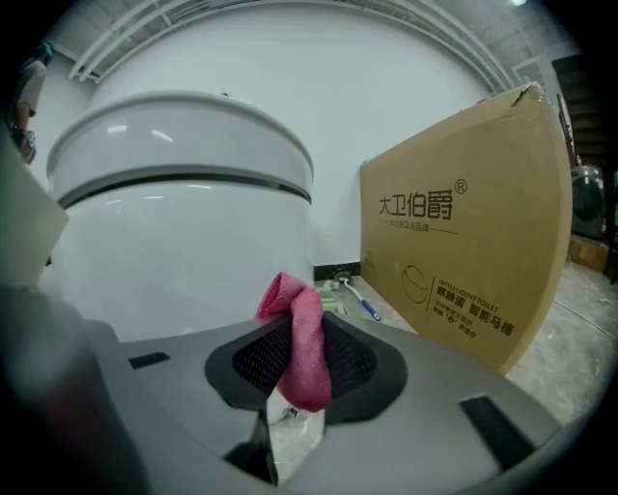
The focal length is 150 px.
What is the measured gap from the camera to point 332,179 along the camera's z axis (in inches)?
28.88

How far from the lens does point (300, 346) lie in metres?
0.09

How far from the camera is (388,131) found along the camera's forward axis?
0.69 metres

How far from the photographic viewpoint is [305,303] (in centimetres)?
10.1

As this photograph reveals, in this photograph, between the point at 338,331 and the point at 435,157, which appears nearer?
the point at 338,331

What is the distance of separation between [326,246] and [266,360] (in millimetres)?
743

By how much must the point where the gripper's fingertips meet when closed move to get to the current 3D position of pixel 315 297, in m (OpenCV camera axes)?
(0.012, -0.014, 0.000)

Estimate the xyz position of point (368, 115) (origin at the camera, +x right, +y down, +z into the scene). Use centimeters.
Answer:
(35.1, -76.6, 66.6)

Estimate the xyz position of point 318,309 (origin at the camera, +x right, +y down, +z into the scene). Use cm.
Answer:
(0.7, 4.8, 10.2)

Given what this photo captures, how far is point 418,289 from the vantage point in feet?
1.29

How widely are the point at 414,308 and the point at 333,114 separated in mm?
1001

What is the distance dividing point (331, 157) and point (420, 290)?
72.8 cm

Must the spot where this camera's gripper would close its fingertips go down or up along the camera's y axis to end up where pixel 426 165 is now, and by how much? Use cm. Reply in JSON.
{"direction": "up", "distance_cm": 26.7}

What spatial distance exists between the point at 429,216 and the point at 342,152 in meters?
0.58

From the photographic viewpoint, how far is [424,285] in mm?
368

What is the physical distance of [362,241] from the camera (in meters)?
0.78

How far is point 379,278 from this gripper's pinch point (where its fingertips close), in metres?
0.64

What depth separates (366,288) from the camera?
708 millimetres

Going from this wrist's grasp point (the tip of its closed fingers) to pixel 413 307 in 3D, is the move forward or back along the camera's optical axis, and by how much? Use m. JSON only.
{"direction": "forward", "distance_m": 0.307}

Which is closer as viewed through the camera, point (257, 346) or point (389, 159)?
point (257, 346)

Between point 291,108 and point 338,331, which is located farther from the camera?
point 291,108

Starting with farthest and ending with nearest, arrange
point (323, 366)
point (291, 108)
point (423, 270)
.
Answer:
point (291, 108) → point (423, 270) → point (323, 366)

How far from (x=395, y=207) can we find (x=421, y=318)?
15.30 inches

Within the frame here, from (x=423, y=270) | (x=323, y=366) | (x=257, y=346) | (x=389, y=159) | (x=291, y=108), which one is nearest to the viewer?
(x=257, y=346)

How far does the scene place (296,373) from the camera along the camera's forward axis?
8.7cm

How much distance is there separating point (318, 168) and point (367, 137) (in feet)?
1.17

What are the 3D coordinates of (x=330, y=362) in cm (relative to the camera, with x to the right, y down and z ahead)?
(1.6, 8.4, 8.9)
